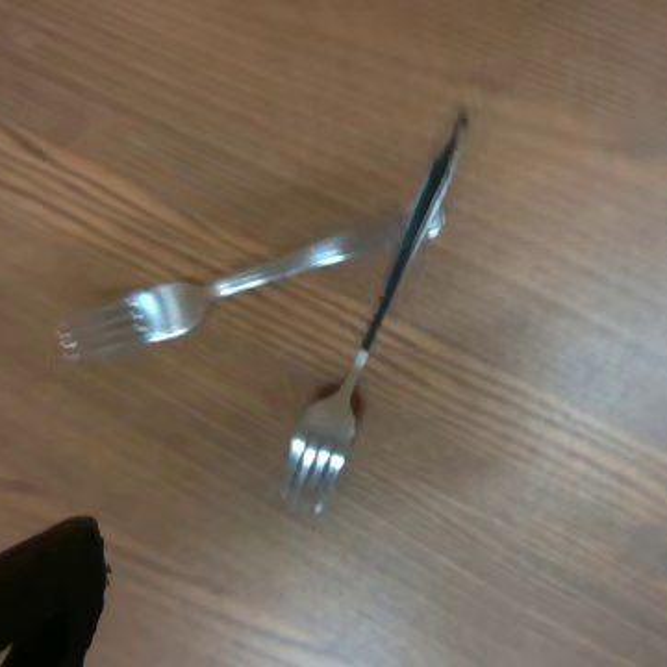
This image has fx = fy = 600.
Is nudging the silver fork at pixel (241, 280) to the left in the camera frame the way to close the gap between it and the gripper?
no
Would a block dropped immediately to the image-left of the silver fork at pixel (241, 280) crowd the space between the silver fork at pixel (241, 280) and the dark fork at pixel (369, 334)?
no
